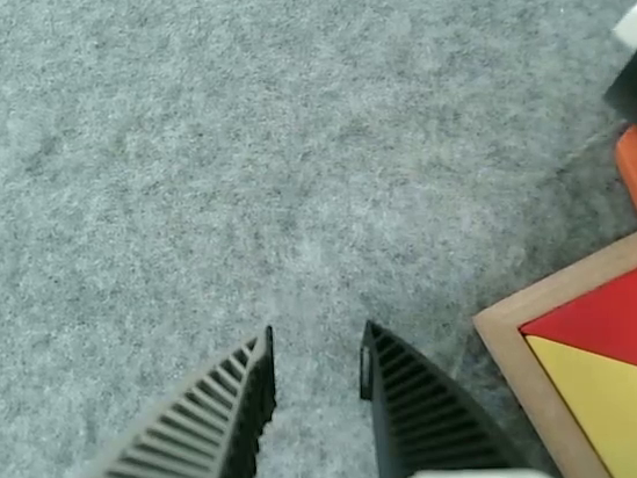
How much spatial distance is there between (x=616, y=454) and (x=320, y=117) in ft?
0.471

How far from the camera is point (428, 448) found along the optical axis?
3.33 inches

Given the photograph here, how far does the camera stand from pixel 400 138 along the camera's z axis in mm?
185

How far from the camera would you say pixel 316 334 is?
0.173 m

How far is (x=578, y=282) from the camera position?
0.499 ft

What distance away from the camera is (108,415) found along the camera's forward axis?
7.19 inches

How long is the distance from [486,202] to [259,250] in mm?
80

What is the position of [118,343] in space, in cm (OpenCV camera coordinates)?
(-7.2, 3.8, 19.0)

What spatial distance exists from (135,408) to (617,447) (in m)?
0.151

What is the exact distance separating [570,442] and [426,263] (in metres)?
0.066

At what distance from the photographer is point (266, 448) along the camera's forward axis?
16.6cm

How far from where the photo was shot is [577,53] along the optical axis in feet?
0.578

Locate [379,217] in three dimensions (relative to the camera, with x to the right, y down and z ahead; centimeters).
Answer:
(2.1, -0.7, 17.9)

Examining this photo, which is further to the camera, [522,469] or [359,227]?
[359,227]

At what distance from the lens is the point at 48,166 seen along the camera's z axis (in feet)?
0.728

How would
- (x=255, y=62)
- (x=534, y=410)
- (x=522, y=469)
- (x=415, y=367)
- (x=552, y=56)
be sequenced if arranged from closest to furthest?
1. (x=522, y=469)
2. (x=415, y=367)
3. (x=534, y=410)
4. (x=552, y=56)
5. (x=255, y=62)

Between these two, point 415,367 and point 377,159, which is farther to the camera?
point 377,159

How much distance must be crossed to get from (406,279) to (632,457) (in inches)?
3.15

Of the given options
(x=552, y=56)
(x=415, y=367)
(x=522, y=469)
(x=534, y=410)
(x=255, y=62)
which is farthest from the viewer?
(x=255, y=62)

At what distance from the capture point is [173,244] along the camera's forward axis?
0.645 feet

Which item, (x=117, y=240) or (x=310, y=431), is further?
(x=117, y=240)

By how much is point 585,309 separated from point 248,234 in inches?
4.44

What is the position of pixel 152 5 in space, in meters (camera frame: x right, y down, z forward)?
(-0.071, -0.100, 0.231)
